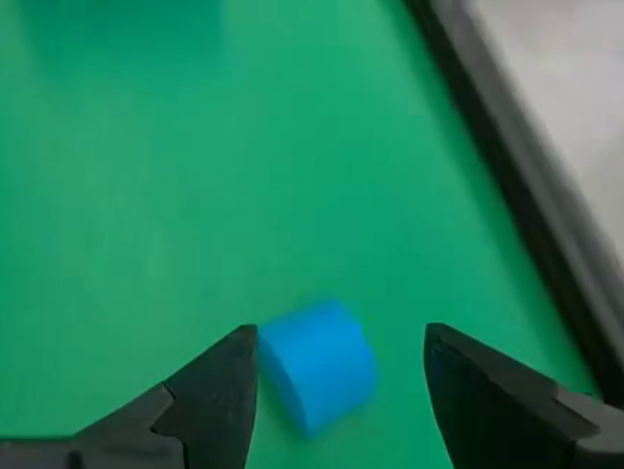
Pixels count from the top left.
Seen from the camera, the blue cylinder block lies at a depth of 148 millimeters.
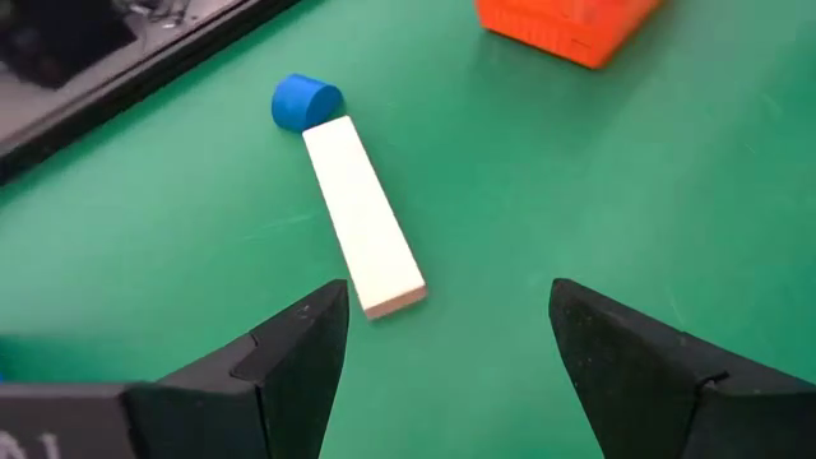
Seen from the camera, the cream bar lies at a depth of 210 millimeters.
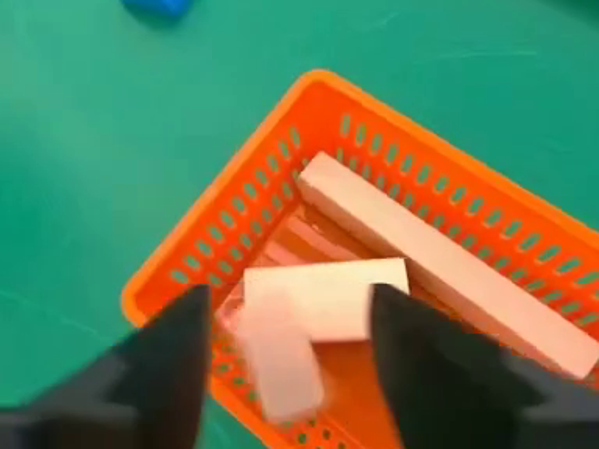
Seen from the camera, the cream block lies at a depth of 181 millimeters.
